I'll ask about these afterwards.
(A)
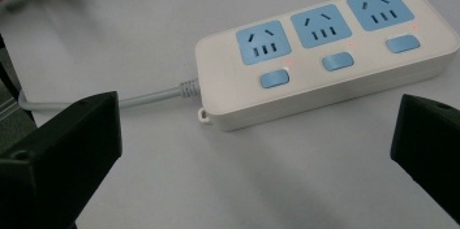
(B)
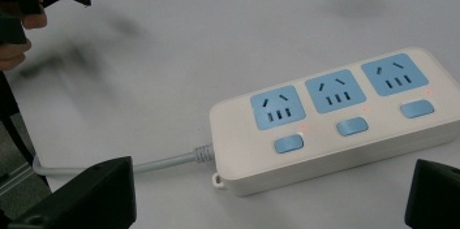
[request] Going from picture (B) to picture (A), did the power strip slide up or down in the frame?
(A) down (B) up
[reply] B
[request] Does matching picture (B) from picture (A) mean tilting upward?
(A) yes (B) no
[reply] A
